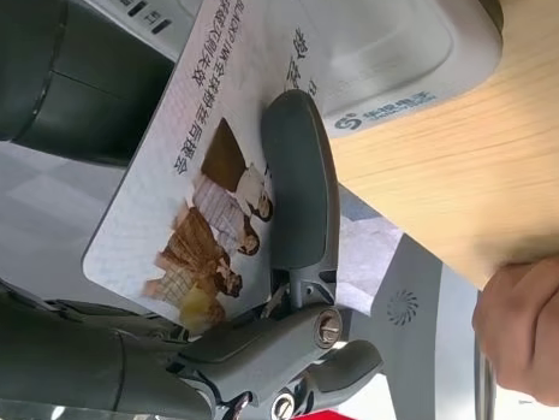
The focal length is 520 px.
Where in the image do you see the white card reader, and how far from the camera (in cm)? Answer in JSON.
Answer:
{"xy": [360, 23], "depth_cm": 13.6}

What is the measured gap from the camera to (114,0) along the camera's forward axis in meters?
0.146

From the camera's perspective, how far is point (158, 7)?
145 millimetres

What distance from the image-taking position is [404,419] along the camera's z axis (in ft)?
3.836

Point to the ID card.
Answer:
(202,169)

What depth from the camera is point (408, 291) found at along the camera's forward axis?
1.326 metres

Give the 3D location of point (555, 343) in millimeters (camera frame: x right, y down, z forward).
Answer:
(151, 73, 276)

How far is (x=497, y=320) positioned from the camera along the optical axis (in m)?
0.303

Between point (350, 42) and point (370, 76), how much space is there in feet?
0.048

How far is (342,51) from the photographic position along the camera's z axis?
0.481ft

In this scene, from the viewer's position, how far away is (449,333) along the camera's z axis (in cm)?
126.5

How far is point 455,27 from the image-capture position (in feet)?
0.426

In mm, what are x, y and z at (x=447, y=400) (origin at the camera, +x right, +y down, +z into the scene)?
(394, 444, 1186)
